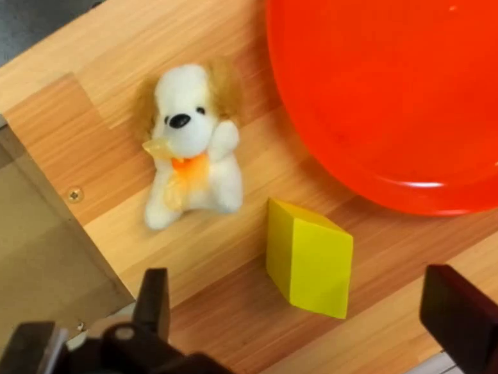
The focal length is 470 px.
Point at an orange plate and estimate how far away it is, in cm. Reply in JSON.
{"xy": [452, 97], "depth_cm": 21.4}
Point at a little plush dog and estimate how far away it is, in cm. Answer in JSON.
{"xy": [188, 106], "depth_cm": 18.7}
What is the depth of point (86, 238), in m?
0.327
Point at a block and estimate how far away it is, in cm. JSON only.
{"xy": [307, 241], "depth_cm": 16.9}
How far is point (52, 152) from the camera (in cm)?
21.6
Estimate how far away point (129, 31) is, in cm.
20.4
